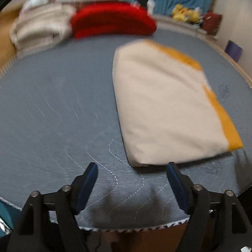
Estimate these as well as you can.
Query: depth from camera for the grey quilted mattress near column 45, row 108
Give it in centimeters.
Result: ~26.6 centimeters
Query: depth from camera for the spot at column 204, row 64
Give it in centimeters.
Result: ~49.8 centimeters
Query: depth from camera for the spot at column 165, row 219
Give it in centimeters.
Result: ~15.2 centimeters
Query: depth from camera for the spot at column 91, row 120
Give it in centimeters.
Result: ~24.3 centimeters
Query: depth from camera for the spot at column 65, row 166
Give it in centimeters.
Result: ~19.4 centimeters
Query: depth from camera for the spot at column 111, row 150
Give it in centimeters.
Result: ~20.9 centimeters
